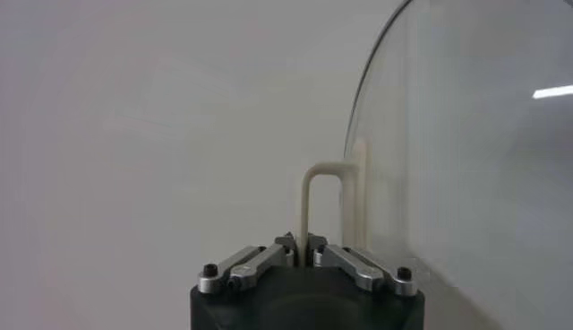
How much distance separates the camera from the surface at 0,125?
=> 56.5cm, roughly.
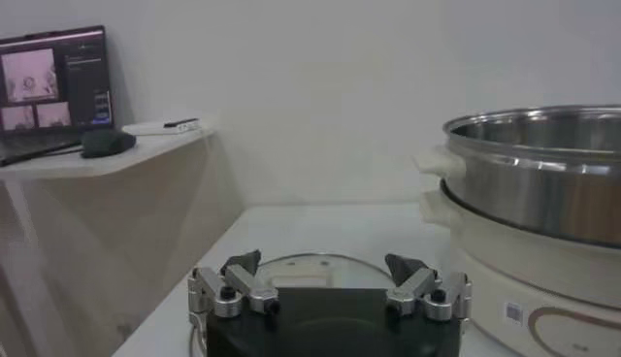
How much distance separates the camera from the cover seen at 301,275?
=> 51.9cm, roughly.
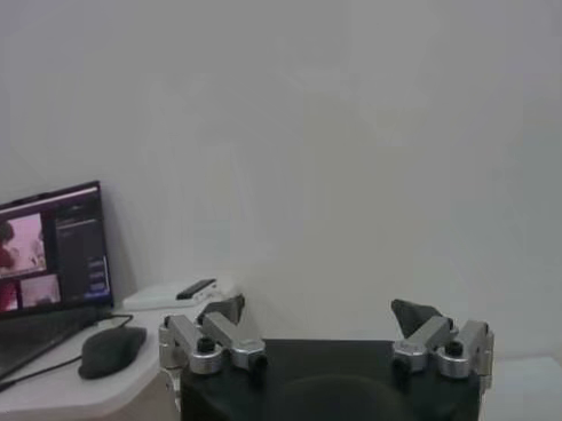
How much distance separates the camera from the mouse seen at 110,348?
=> 47.3cm, roughly.
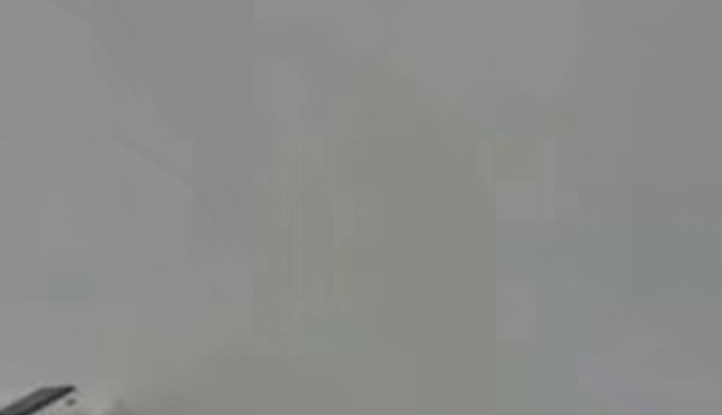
How much distance separates the camera from the surface at 589,337?
=> 64.6cm, roughly.
